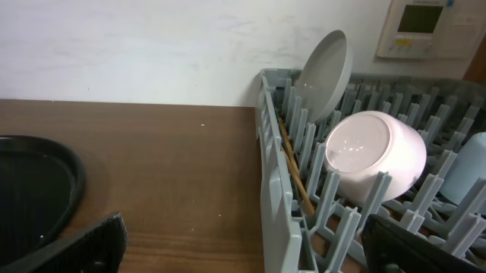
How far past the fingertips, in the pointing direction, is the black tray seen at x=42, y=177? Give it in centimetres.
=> 22.6 centimetres
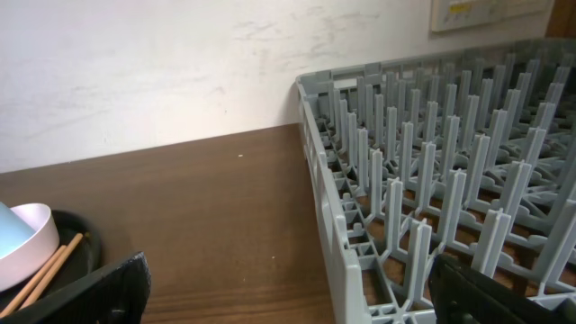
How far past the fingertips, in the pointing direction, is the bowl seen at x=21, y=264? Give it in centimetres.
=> 16.5 centimetres
